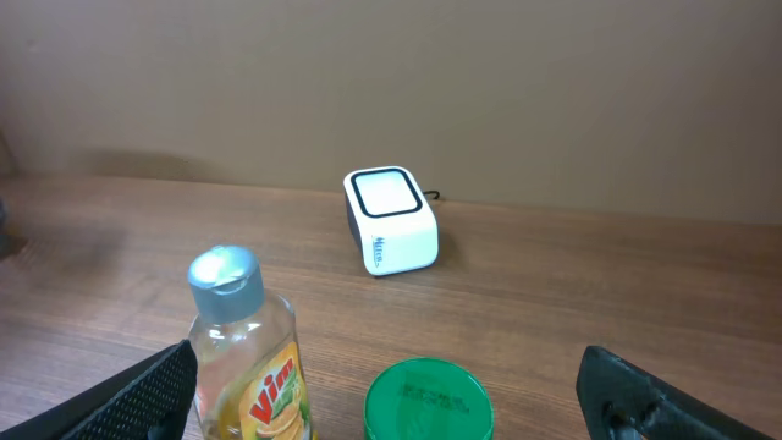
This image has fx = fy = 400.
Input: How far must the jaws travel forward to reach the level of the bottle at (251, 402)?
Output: 6.5 centimeters ahead.
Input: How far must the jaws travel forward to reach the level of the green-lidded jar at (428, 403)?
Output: 7.3 centimeters ahead.
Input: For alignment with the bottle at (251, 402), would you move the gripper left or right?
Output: The bottle at (251, 402)? left.
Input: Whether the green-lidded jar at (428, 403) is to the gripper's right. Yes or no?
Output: yes
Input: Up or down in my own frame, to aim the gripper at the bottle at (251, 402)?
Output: To aim directly at the bottle at (251, 402), the end effector must shift, in its own frame, down.
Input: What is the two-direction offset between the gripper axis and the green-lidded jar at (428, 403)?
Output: You'd move 2.1 centimeters to the right and 9.9 centimeters down.
